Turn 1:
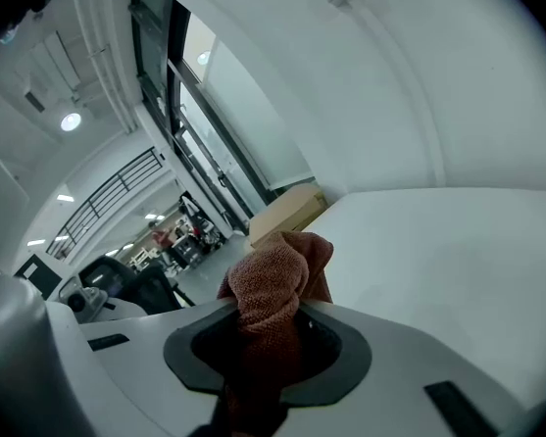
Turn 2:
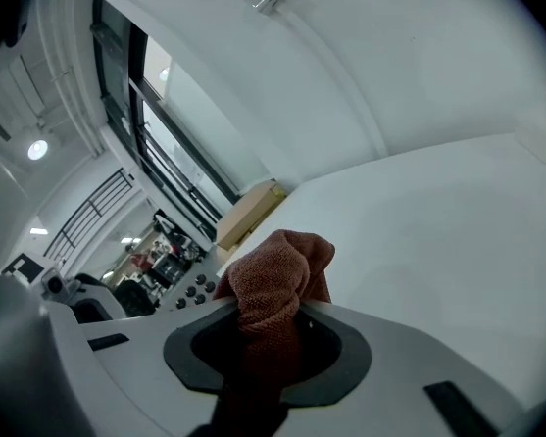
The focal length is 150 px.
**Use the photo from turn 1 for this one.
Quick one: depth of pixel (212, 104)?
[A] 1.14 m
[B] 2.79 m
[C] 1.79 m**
[A] 1.14 m

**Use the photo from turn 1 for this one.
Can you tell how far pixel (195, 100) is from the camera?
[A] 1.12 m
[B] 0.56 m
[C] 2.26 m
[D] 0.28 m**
[A] 1.12 m

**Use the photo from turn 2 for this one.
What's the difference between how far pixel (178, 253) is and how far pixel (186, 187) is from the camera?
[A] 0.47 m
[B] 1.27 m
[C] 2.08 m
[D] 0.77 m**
[B] 1.27 m

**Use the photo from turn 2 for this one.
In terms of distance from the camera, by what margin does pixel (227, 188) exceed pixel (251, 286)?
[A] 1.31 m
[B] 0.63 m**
[A] 1.31 m

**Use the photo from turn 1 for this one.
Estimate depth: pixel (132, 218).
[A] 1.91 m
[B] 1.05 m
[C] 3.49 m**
[C] 3.49 m

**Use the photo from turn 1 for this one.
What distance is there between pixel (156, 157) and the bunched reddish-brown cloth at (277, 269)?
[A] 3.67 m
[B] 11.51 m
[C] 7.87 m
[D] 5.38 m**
[D] 5.38 m

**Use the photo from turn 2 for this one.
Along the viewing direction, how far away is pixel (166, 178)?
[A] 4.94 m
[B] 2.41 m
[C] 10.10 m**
[B] 2.41 m

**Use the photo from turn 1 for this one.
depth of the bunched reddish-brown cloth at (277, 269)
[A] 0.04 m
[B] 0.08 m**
[B] 0.08 m

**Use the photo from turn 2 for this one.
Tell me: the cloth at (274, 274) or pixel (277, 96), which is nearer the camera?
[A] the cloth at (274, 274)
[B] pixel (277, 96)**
[A] the cloth at (274, 274)

